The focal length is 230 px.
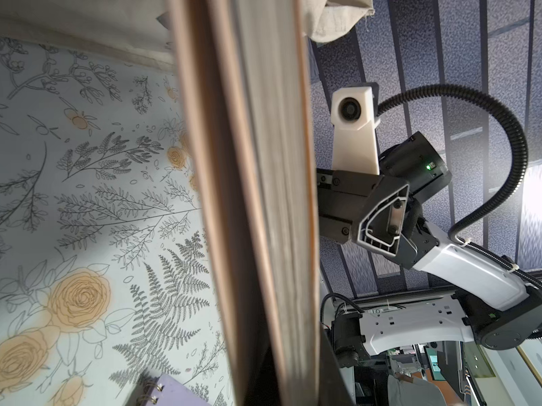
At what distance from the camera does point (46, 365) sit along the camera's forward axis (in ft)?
0.55

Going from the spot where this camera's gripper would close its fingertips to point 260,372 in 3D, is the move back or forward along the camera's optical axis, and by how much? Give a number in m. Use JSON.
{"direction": "back", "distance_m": 0.035}

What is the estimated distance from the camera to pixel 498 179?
0.55m

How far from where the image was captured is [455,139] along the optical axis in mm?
532

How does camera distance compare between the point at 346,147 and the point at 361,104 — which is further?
the point at 346,147

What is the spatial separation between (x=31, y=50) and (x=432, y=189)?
0.40 meters

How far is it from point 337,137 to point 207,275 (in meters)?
0.23

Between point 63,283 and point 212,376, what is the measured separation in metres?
0.19

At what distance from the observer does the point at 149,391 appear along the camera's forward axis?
21.3cm

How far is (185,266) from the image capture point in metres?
0.29

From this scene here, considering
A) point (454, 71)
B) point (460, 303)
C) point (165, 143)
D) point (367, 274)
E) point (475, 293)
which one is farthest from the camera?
point (367, 274)

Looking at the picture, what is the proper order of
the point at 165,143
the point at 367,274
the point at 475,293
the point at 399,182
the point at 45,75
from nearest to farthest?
the point at 399,182 → the point at 45,75 → the point at 165,143 → the point at 475,293 → the point at 367,274

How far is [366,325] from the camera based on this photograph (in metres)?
0.48

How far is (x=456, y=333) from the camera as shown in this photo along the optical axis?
15.28 inches

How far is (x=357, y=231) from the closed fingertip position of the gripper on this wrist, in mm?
112

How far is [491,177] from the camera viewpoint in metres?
0.55

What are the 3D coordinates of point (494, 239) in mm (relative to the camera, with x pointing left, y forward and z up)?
(-683, 626, -105)

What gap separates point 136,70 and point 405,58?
0.53 m

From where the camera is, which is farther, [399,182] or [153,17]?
[153,17]

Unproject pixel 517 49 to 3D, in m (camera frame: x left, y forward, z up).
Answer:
(-0.526, 0.429, 0.308)

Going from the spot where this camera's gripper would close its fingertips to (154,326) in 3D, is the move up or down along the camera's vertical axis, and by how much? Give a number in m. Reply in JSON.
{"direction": "down", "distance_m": 0.063}

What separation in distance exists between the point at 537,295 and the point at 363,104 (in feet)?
1.30

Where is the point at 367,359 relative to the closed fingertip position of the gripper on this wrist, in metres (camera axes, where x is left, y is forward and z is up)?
(-0.190, 0.362, -0.254)

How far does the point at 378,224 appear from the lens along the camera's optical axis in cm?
18.7

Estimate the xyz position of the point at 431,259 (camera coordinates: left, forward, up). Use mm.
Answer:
(-231, 305, -76)

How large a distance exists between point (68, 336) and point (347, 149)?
26.4 cm

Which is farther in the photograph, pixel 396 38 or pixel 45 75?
pixel 396 38
